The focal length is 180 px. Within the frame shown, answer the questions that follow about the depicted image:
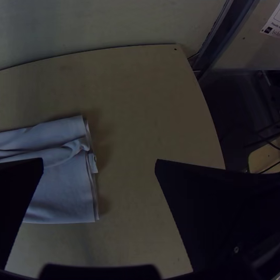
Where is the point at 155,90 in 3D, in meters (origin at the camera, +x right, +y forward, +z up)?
(0.036, 0.384, 0.108)

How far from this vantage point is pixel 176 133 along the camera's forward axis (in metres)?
0.37

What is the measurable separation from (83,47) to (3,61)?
0.21 meters

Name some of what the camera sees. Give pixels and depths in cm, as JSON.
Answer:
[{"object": "t-shirt", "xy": [58, 192], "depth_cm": 29.4}]

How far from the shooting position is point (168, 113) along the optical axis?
0.38m

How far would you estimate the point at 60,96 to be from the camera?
337mm

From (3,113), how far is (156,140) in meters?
0.33

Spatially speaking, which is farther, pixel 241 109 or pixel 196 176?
pixel 241 109

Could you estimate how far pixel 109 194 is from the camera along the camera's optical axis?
31.5cm

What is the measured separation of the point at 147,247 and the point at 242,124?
1.56m

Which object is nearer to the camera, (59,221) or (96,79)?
(59,221)

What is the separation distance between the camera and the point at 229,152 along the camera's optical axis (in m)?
1.40

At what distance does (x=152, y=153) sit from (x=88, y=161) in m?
0.12

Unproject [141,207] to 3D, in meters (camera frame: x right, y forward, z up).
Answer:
(0.007, 0.322, -0.127)

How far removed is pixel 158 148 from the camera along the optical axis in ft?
1.16

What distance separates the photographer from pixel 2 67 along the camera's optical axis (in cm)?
33.0

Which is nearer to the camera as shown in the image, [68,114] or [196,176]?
[196,176]

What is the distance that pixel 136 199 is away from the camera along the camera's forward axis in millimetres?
323
